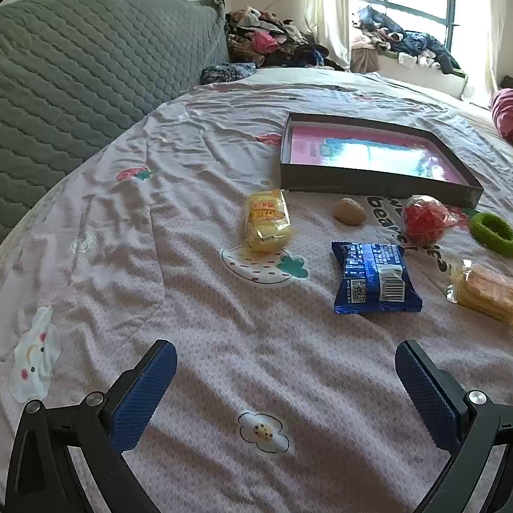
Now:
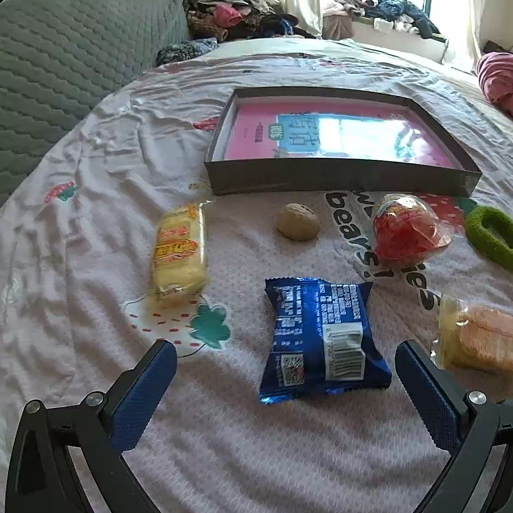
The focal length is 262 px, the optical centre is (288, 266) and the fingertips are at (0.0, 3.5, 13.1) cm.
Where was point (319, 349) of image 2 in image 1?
[376, 277]
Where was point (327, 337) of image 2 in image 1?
[380, 270]
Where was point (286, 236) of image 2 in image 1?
[341, 221]
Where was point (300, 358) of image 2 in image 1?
[364, 281]
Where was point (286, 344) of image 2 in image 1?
[353, 273]
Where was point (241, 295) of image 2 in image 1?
[314, 252]
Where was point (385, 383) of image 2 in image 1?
[418, 308]
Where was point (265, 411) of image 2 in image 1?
[337, 322]
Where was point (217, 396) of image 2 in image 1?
[300, 313]
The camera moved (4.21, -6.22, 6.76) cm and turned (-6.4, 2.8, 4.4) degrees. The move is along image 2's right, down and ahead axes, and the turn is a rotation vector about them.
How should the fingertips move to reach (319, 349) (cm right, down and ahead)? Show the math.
In image 1: (376, 277)
Lens distortion: small
Without the rotation = (376, 277) rotated by (6.4, -2.8, -4.4) degrees = (362, 242)
Disparity in y = 242 - 349 = -107 px
Pixels from centre = 242 - 266 = -24 px
Depth = (focal length × move down - pixels from centre × move ahead) / disparity = (262 × (-6.22) - (-24) × 6.76) / (-107) = (-1629.64 - (-162.24)) / (-107) = -1467.4 / (-107) = 13.7 cm
Right of the camera ≈ 1.7 cm
Down from the camera ≈ 4.5 cm
Offset = (right, down, depth) - fingertips = (1.7, 4.5, 13.7) - (0.0, 3.5, 13.1) = (1.7, 1.0, 0.6) cm
Between the fingers? maybe
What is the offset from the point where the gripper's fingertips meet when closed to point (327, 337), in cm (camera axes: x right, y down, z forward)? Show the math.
In image 1: (380, 270)
Lens distortion: small
Without the rotation = (380, 270) rotated by (6.4, -2.8, -4.4) degrees = (365, 234)
Disparity in y = 234 - 337 = -103 px
Pixels from centre = 234 - 266 = -32 px
Depth = (focal length × move down - pixels from centre × move ahead) / disparity = (262 × (-6.22) - (-32) × 6.76) / (-103) = (-1629.64 - (-216.32)) / (-103) = -1413.32 / (-103) = 13.7 cm
Right of the camera = (x - centre x) × depth / focal length = (327 - 288) × 13.7 / 262 = 2.0 cm
Down from the camera = (y - centre y) × depth / focal length = (337 - 266) × 13.7 / 262 = 3.7 cm
Offset = (right, down, depth) - fingertips = (2.0, 3.7, 13.7) - (0.0, 3.5, 13.1) = (2.0, 0.2, 0.6) cm
Between the fingers? maybe
